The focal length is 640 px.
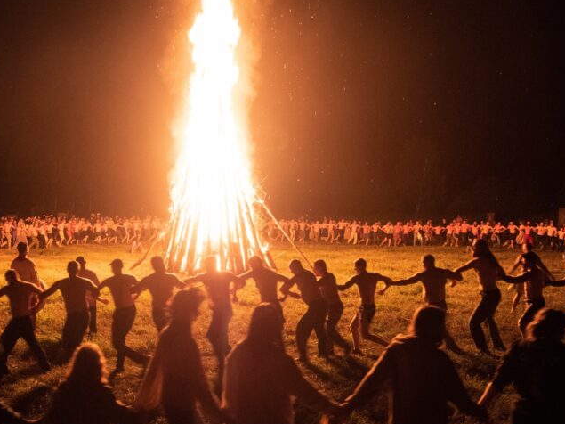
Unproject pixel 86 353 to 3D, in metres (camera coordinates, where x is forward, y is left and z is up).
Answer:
(4.70, 1.48, -1.07)

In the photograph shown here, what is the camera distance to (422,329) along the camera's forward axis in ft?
17.4

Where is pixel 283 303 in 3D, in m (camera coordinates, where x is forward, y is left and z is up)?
(17.47, -0.01, -2.49)

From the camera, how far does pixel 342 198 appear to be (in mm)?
75010

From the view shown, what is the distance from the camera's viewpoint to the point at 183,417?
518 centimetres

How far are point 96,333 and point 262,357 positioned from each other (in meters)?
9.16

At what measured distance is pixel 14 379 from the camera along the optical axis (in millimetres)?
9481

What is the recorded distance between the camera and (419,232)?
1752 inches

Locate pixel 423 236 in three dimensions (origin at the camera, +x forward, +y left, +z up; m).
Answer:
(45.27, -9.66, -1.71)

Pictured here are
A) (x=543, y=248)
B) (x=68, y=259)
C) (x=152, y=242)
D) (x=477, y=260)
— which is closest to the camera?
(x=477, y=260)

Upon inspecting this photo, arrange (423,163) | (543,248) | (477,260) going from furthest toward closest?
(423,163), (543,248), (477,260)

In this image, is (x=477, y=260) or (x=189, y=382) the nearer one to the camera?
(x=189, y=382)

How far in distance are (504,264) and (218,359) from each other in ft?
74.6

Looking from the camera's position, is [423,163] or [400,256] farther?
[423,163]

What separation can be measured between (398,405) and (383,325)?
9.59m

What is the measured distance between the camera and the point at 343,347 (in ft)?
40.3

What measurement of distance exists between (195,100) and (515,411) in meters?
18.0

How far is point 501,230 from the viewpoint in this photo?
4384 centimetres

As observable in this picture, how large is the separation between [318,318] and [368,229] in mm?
34020

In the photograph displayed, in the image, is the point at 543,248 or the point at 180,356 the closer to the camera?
the point at 180,356

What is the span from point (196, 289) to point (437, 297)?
6.70 metres

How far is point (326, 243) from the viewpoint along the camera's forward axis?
4480cm

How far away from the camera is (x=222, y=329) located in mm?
9687
